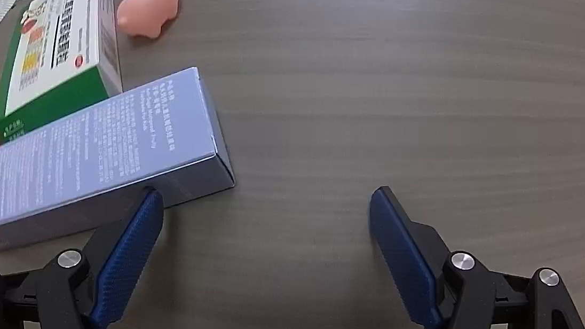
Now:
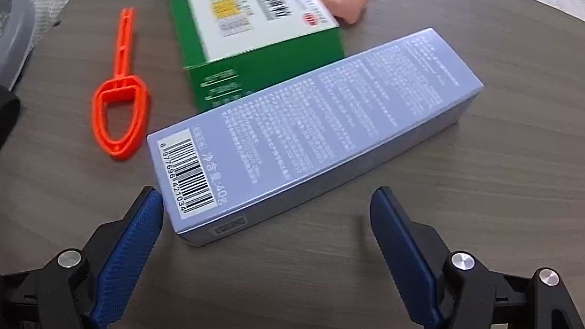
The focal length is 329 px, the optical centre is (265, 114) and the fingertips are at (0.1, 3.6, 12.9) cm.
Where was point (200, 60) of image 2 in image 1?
[3, 113]
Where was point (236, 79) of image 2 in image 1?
[23, 128]
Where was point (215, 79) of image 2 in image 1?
[11, 129]
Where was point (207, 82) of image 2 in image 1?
[6, 132]
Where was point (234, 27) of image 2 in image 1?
[27, 80]
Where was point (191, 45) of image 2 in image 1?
[1, 100]
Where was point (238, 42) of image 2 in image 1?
[25, 94]
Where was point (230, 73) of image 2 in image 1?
[19, 123]
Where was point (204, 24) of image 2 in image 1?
[13, 79]
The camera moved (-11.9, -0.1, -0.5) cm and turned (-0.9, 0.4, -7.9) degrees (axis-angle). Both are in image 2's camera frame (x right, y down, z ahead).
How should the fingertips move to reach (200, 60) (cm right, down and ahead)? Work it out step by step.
In image 1: (3, 113)
Lens distortion: too large to triangulate
Depth by eye ~ 15.0 cm
Right of the camera = (x - centre x) * depth / focal length = (200 - 265) * 15.0 / 329 = -3.0 cm
Down from the camera = (y - centre y) * depth / focal length = (60 - 114) * 15.0 / 329 = -2.5 cm
From the fingertips = (right, down, depth) - fingertips = (-3.0, -2.5, 15.0) - (0.1, 3.6, 12.9) = (-3.1, -6.1, 2.1) cm
Between the fingers? no
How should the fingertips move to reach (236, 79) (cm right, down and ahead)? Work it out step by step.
In image 1: (23, 128)
Lens distortion: too large to triangulate
Depth by eye ~ 15.3 cm
Right of the camera = (x - centre x) * depth / focal length = (236 - 265) * 15.3 / 329 = -1.3 cm
Down from the camera = (y - centre y) * depth / focal length = (79 - 114) * 15.3 / 329 = -1.6 cm
From the fingertips = (right, down, depth) - fingertips = (-1.3, -1.6, 15.3) - (0.1, 3.6, 12.9) = (-1.4, -5.2, 2.4) cm
Between the fingers? no
